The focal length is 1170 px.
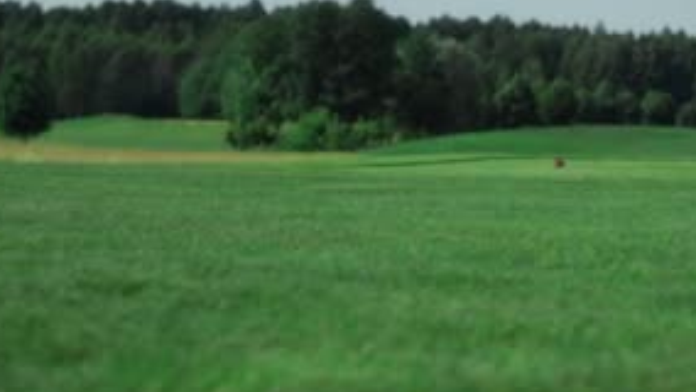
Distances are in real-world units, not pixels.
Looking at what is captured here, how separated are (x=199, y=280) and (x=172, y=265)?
3.07 ft

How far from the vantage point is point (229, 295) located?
8.73m

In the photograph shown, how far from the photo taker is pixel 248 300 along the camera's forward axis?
8.56 meters

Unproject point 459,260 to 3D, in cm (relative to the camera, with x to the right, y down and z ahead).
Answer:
(105, 61, 1104)

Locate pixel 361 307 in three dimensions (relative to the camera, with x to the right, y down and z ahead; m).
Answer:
(0.10, 0.78, 8.24)

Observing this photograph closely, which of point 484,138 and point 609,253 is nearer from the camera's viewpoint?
point 609,253

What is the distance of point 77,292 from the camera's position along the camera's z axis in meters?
8.69

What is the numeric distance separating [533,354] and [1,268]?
5064 mm

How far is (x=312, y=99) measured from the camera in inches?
3139

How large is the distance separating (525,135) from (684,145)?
9720 mm

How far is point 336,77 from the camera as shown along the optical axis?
263 feet

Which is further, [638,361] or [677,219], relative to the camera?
[677,219]

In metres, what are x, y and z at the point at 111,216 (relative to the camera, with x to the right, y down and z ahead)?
(-2.98, 0.27, 15.37)

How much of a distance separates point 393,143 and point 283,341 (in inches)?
2722

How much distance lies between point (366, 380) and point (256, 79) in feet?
246

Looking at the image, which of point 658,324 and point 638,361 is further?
point 658,324

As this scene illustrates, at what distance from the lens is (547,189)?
25.4 metres

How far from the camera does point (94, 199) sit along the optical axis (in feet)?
61.9

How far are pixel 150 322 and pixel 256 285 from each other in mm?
1635

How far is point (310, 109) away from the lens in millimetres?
78854

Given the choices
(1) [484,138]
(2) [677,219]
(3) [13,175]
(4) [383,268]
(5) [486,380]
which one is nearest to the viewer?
(5) [486,380]

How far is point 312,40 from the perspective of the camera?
8006 cm

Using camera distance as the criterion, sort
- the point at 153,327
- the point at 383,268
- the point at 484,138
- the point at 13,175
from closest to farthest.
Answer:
the point at 153,327, the point at 383,268, the point at 13,175, the point at 484,138
